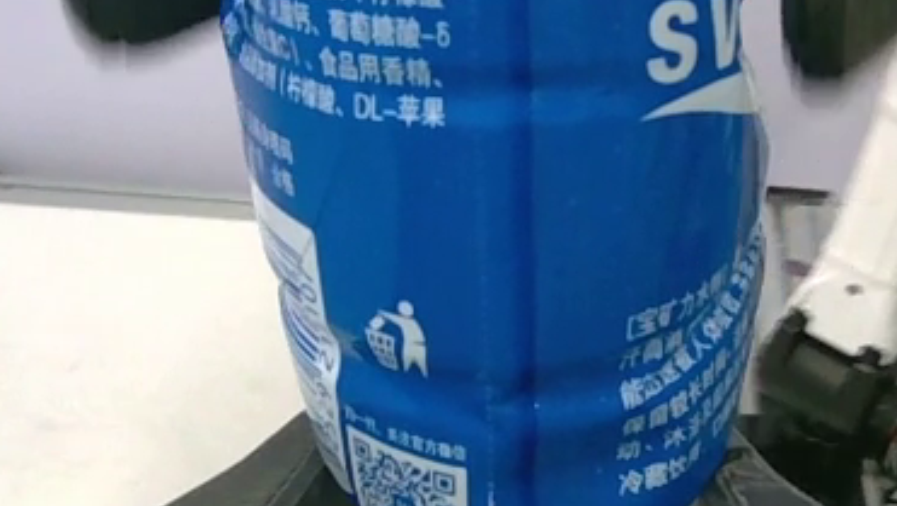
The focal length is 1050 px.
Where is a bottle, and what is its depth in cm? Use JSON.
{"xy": [511, 131], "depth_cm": 8.0}
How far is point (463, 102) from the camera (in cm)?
8.0
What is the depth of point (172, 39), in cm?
12.3
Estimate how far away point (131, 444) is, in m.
0.720
